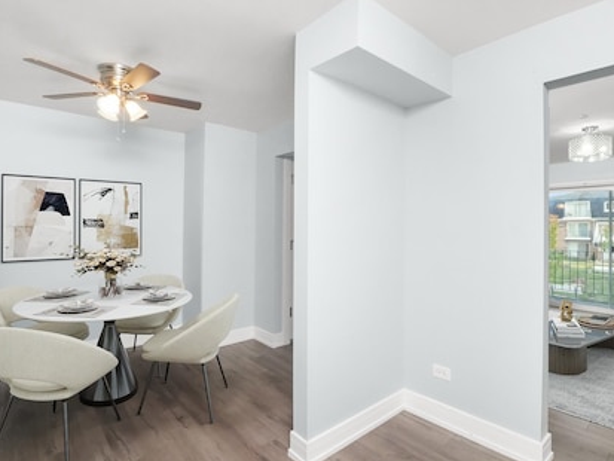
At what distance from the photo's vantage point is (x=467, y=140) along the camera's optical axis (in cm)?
234

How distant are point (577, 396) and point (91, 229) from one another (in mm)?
4676

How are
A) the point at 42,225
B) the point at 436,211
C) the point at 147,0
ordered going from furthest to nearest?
the point at 42,225, the point at 436,211, the point at 147,0

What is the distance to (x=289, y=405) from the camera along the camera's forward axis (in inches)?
110

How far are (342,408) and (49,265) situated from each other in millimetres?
3178

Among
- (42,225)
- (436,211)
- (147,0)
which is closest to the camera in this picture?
(147,0)

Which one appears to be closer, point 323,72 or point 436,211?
point 323,72

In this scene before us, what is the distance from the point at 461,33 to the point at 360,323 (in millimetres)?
1915

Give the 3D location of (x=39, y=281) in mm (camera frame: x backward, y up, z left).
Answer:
(-3740, -483, 2540)

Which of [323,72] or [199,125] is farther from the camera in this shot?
[199,125]

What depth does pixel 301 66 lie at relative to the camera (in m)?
2.17

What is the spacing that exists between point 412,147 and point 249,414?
2.24 m

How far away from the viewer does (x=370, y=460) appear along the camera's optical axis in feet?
6.98

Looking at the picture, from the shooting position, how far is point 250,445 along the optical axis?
2305 mm

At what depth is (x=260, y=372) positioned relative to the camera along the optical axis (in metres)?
3.46

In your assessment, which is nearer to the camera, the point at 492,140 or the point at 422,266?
the point at 492,140

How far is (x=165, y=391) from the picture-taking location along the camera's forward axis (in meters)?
3.07

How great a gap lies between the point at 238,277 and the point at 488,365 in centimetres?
290

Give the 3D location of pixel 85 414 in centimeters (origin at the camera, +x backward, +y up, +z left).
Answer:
(-272, -127, 153)

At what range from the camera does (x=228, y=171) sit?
14.2 feet

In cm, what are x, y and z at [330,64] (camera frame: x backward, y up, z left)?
(-204, 93, -14)

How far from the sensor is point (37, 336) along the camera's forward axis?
78.5 inches

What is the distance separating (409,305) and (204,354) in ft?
4.89
